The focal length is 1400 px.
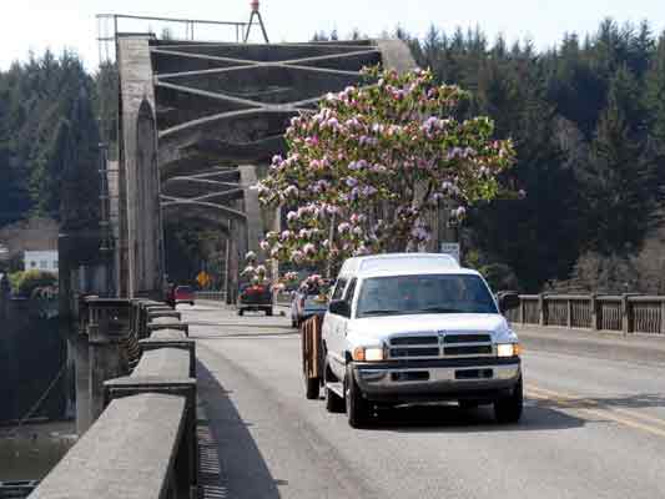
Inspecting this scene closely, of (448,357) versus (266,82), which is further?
(266,82)

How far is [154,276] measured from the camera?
45.6 m

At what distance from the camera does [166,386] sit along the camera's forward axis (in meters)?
9.32

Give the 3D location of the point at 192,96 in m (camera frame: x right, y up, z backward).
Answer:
(-5.03, 5.51, -50.53)

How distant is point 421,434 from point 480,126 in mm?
9052

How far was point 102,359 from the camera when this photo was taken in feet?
119

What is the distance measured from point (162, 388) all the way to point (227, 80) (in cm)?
4339

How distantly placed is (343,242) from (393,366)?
29.1 feet

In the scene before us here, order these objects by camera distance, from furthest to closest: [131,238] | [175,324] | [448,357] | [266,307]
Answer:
1. [266,307]
2. [131,238]
3. [175,324]
4. [448,357]

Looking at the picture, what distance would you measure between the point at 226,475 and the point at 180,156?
42566 millimetres

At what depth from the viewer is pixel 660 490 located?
33.2 feet

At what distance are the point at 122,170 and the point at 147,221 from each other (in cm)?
1228

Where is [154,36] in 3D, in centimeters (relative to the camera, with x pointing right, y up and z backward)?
(-639, 762, -5028)

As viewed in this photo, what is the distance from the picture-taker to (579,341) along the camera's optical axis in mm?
30779

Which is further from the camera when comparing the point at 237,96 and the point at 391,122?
the point at 237,96

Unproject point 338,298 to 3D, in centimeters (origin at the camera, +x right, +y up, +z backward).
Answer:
(8, -63, -1791)

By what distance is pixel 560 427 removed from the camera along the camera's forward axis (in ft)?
48.8

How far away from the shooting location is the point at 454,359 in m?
14.8

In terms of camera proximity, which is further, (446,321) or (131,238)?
(131,238)

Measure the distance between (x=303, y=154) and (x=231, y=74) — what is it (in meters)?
29.1

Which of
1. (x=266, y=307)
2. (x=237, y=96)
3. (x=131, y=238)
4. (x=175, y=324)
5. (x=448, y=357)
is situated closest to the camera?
(x=448, y=357)

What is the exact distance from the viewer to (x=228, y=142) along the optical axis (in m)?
52.9

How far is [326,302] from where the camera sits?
24.7m
